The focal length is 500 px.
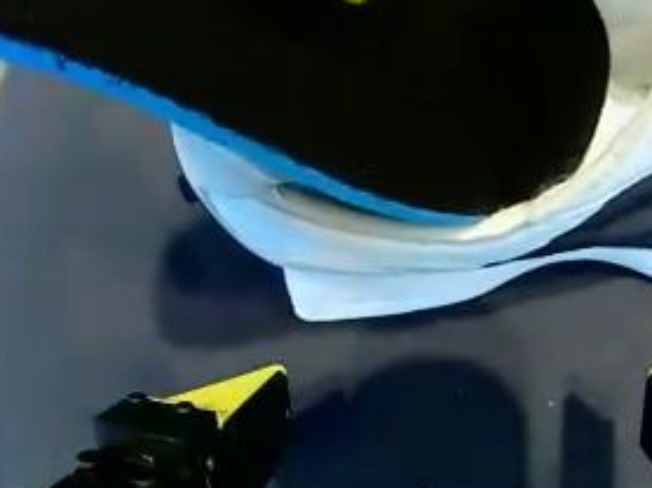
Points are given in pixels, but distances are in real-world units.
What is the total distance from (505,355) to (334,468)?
81 mm

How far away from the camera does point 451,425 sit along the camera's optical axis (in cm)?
17.4

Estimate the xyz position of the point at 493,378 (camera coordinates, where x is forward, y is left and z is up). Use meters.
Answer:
(0.174, -0.061, -0.052)

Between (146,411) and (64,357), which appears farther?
(64,357)

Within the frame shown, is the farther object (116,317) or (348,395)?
(116,317)

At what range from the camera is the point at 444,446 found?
173 mm

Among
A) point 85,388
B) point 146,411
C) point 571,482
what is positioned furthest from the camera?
point 85,388

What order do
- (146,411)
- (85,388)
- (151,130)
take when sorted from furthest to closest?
1. (151,130)
2. (85,388)
3. (146,411)

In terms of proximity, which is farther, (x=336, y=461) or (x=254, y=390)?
(x=336, y=461)

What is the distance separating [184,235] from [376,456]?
12.5 cm

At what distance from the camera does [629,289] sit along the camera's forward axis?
0.551 feet

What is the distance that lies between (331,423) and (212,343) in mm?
60

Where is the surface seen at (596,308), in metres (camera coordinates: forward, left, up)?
(0.170, -0.104, -0.027)

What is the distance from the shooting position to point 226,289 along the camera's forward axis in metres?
0.210

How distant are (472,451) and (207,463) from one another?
0.125m

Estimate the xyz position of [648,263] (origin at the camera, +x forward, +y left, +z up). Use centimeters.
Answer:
(15.3, -11.7, -1.0)

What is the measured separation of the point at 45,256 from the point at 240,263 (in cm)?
12.3

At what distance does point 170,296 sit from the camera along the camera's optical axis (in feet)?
0.707

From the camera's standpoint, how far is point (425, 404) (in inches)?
7.03

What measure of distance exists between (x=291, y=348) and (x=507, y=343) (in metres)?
0.085

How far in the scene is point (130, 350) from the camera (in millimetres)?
215

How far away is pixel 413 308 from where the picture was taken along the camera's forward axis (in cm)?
18.2

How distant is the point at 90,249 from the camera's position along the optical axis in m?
0.234
